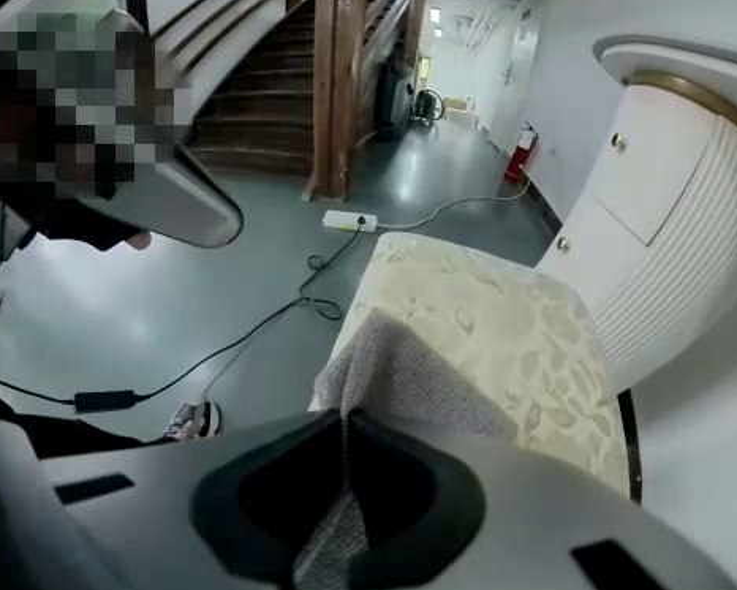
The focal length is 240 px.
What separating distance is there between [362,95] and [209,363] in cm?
176.4

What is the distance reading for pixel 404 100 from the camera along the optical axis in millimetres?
1888

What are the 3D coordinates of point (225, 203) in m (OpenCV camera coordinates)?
(-0.071, -0.046, 0.102)

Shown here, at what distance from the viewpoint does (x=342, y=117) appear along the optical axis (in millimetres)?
857

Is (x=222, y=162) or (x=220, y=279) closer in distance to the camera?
(x=220, y=279)

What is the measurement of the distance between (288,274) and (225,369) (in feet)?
1.216

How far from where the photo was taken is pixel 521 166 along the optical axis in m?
1.681

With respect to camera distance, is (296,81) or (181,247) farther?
(296,81)

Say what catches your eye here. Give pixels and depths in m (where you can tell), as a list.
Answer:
- wooden staircase (326, 56)
- seat (498, 340): 0.164 m
- cloth (411, 378): 0.123 m

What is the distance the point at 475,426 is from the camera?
11.9 centimetres

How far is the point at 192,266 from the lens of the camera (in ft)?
2.456

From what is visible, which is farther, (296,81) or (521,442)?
(296,81)

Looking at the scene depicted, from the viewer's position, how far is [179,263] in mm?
750

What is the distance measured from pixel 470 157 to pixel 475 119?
229.1 centimetres

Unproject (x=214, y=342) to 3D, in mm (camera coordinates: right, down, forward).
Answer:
(-425, 136, 577)

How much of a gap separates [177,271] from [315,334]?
599mm

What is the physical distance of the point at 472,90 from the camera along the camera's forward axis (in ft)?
10.521

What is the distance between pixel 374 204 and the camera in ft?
3.831
